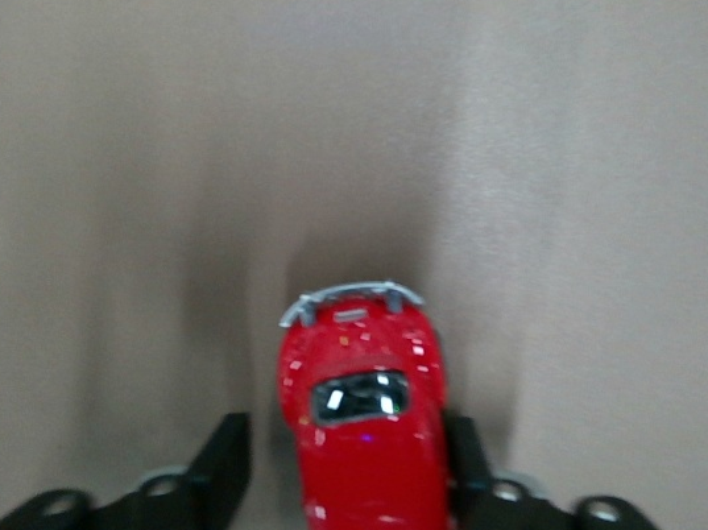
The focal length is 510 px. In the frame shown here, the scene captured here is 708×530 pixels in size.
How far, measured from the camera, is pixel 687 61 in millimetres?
142

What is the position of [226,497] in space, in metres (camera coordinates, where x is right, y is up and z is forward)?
(-0.034, -0.063, 0.140)

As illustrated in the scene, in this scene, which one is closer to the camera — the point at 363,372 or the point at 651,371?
the point at 363,372

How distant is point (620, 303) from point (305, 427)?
0.101 metres

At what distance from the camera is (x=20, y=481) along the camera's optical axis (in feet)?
0.547

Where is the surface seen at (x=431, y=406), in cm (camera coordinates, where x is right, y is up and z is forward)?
(2.0, -3.7, 13.3)

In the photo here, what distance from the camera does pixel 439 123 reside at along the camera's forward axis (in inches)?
5.78

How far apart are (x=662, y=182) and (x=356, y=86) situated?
96 millimetres

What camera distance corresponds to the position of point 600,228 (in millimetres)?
149

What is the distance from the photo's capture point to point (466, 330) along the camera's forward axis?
155 millimetres

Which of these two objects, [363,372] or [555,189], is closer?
[363,372]

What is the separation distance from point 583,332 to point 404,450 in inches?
2.75

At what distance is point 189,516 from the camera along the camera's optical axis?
10.8 cm

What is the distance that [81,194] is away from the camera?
154 mm

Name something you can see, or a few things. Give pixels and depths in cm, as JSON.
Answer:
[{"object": "toy", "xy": [363, 413], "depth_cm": 12.5}]

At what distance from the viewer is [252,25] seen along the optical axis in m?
0.145

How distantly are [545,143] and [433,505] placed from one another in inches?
4.11
